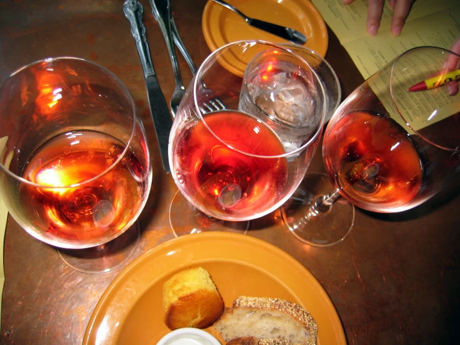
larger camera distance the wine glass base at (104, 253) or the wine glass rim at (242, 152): the wine glass base
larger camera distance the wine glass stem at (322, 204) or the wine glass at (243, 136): the wine glass stem
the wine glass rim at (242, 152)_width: 6.8 centimeters
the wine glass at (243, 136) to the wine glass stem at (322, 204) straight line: 12.1 centimeters
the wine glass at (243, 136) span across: 9.2 centimeters
